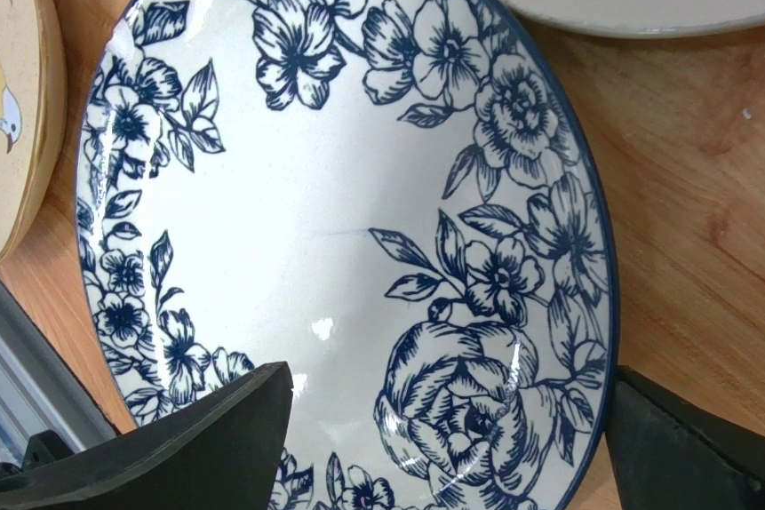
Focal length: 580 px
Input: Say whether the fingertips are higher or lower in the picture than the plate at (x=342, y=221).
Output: lower
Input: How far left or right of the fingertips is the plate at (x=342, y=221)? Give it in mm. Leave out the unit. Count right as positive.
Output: -32
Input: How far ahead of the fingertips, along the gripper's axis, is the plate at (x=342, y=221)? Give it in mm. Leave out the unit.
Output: 58
